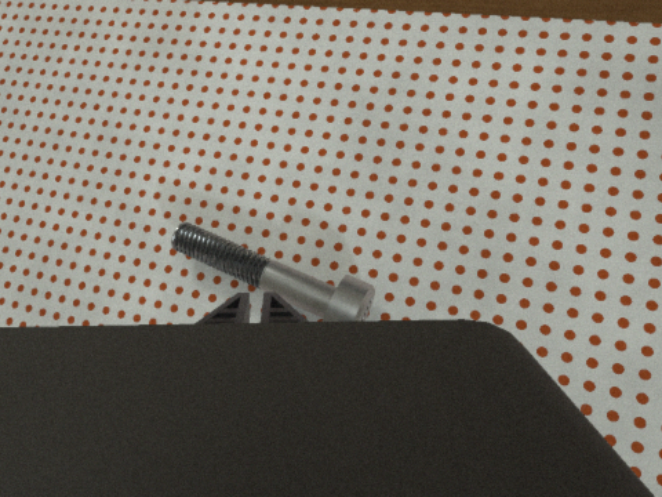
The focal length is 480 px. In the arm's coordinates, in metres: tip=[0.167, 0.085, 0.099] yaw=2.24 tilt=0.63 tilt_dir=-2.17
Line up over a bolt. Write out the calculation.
Bolt: at (276, 276)
Where the gripper would land if it went straight down: (311, 327)
Error right in the picture ~ -0.012 m
Error up in the picture ~ 0.021 m
Picture right, in the arm's axes = (cos(yaw), sin(yaw)) = (cos(2.24), sin(2.24)) = (-0.620, 0.784)
Picture up, in the arm's axes = (-sin(yaw), cos(yaw)) = (-0.784, -0.620)
Move = error right * picture right + error up * picture up = -0.012 * (-0.620, 0.784) + 0.021 * (-0.784, -0.620) = (-0.009, -0.022) m
Target = tip + move = (0.167, 0.085) + (-0.009, -0.022) = (0.158, 0.063) m
Length of the move = sqrt((-0.009)**2 + (-0.022)**2) = 0.024 m
Lined up to begin with (within 0.02 m)? 0.024 >= 0.02, so no
